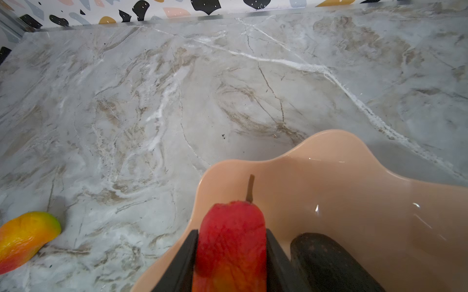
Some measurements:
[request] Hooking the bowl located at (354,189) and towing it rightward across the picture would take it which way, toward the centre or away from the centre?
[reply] away from the centre
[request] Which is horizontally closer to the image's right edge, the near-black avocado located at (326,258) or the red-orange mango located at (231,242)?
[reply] the near-black avocado
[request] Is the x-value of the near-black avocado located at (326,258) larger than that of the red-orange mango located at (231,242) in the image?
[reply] yes
